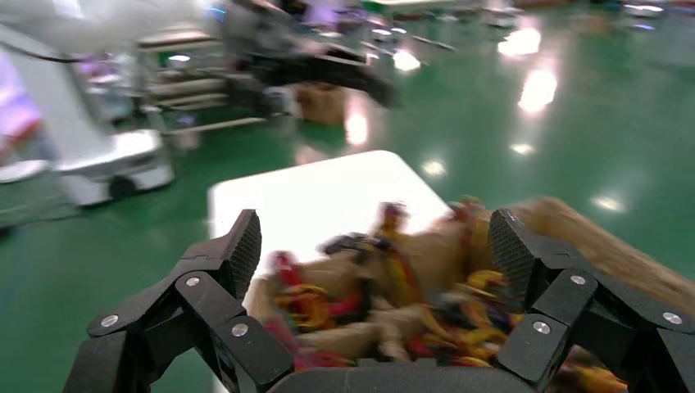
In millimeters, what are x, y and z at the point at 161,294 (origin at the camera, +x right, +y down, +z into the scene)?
(-51, 26, 97)

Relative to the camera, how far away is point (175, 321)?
95mm

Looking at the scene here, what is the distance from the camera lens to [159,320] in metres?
0.093

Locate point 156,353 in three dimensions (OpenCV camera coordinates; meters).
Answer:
(-0.051, 0.041, 0.094)

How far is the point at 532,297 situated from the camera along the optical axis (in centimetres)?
11.7

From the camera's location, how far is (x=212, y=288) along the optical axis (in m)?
0.097

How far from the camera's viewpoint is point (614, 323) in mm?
91

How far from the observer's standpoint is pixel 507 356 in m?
0.073

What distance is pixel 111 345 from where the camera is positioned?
0.259 ft

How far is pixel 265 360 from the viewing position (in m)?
0.074

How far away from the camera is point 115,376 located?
0.073 metres
